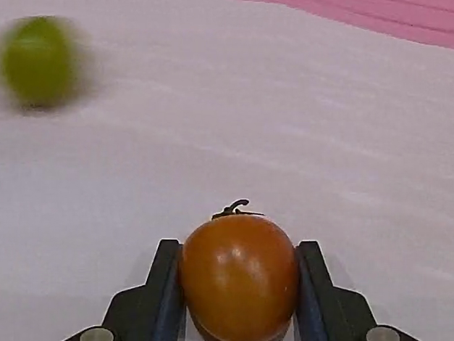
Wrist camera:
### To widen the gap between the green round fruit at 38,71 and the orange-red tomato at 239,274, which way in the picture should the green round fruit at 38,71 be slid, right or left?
Left

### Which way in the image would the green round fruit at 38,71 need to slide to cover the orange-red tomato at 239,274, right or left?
Right

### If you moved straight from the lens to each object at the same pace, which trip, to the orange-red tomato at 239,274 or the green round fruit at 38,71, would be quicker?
The orange-red tomato

